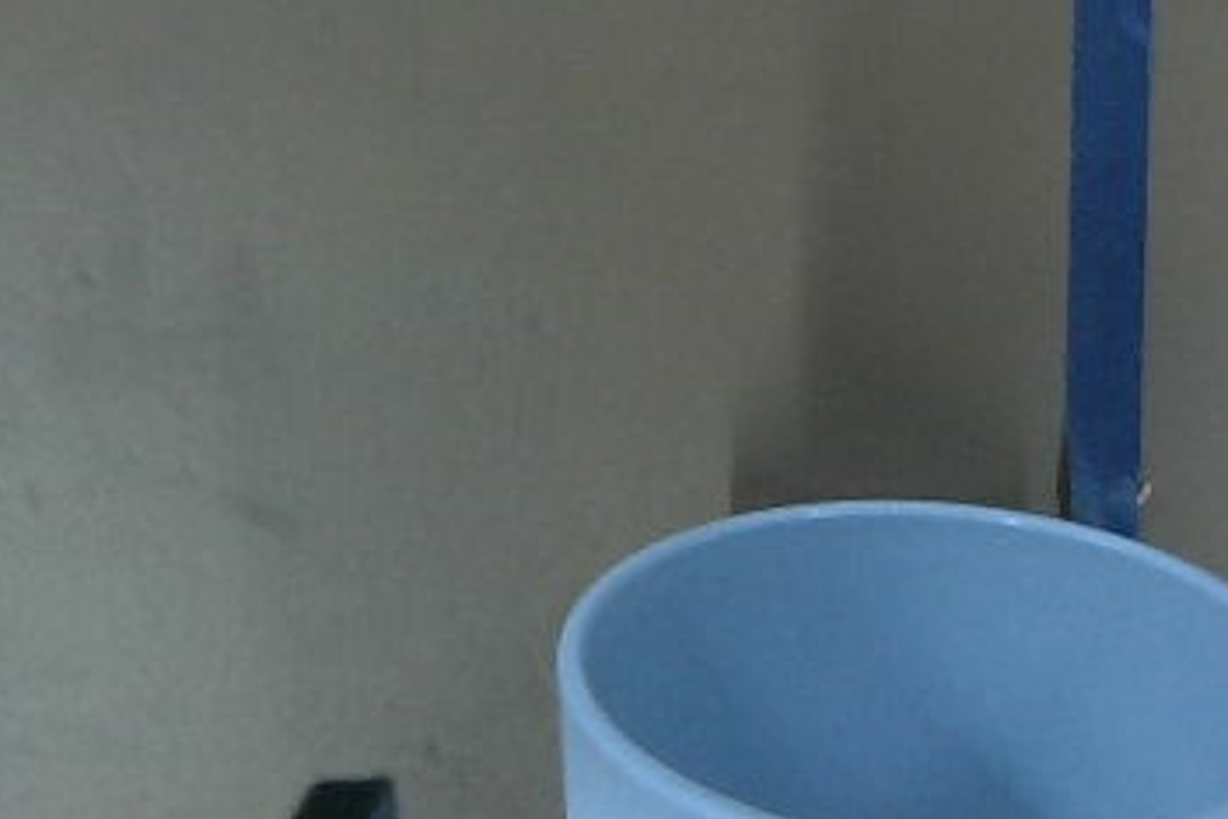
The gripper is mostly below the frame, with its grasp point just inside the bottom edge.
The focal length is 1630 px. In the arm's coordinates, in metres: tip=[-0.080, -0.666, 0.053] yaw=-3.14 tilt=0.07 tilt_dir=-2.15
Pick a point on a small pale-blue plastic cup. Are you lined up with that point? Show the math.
Small pale-blue plastic cup: at (928, 775)
Going straight down, the gripper lands at: (889, 799)
Gap right in the image ~ 0.008 m
Gap up in the image ~ -0.012 m
Image right, in the arm's axes = (cos(yaw), sin(yaw)) = (cos(-3.14), sin(-3.14)) = (-1.000, -0.002)
Image up, in the arm's axes = (-sin(yaw), cos(yaw)) = (0.002, -1.000)
Move = gap right * image right + gap up * image up = 0.008 * (-1.000, -0.002) + (-0.012) * (0.002, -1.000) = (-0.008, 0.012) m
New position = tip + move = (-0.080, -0.666) + (-0.008, 0.012) = (-0.088, -0.654) m
Distance to move = sqrt((-0.008)**2 + 0.012**2) = 0.014 m
Lined up (within 0.02 m)? 0.014 < 0.02, so yes
